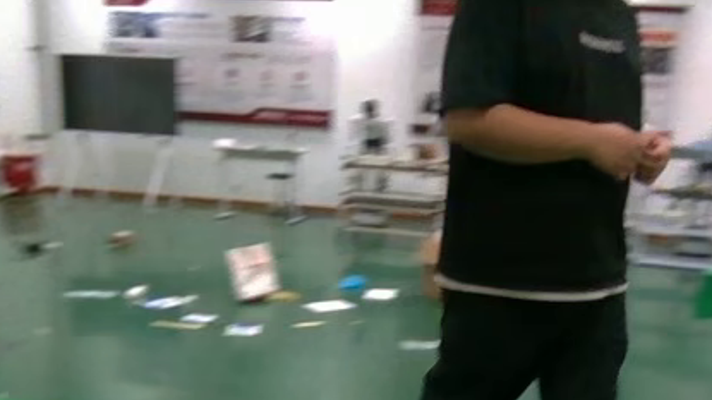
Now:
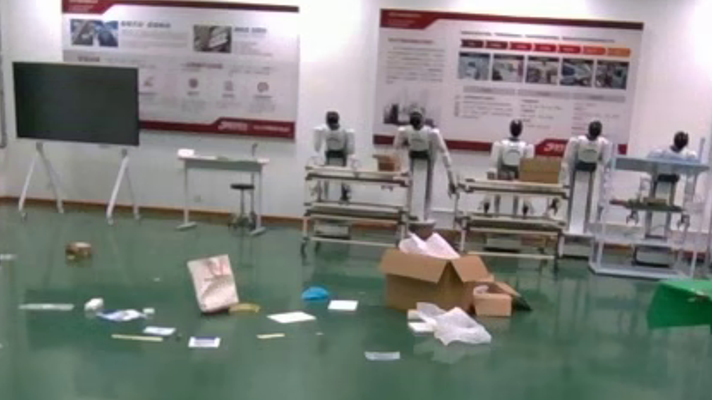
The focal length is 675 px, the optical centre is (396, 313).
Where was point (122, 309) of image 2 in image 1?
[162, 297]
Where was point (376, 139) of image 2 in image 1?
[413, 128]
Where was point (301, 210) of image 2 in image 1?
[337, 199]
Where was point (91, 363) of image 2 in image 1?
[133, 349]
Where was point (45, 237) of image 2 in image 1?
[89, 226]
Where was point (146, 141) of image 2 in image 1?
[186, 131]
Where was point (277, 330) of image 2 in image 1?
[314, 318]
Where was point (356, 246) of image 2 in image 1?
[392, 235]
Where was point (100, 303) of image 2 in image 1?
[141, 290]
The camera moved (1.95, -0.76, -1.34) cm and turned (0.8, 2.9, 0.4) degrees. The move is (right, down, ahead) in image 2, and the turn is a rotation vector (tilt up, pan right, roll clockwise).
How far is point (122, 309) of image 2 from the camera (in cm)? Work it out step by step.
Match in image 1: (162, 297)
Lens distortion: small
Corrected for the turn = (162, 297) rotated by (-0.8, -2.9, -0.4) degrees = (123, 308)
Shift in x = 123 - 122 = 1 px, too small to triangulate
Estimated depth ≈ 405.5 cm
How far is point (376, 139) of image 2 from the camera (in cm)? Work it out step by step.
Match in image 1: (413, 128)
Lens distortion: small
Corrected for the turn = (413, 128) rotated by (-0.8, -2.9, -0.4) degrees = (378, 138)
Shift in x = 378 - 376 = 2 px, too small to triangulate
Estimated depth ≈ 715.7 cm
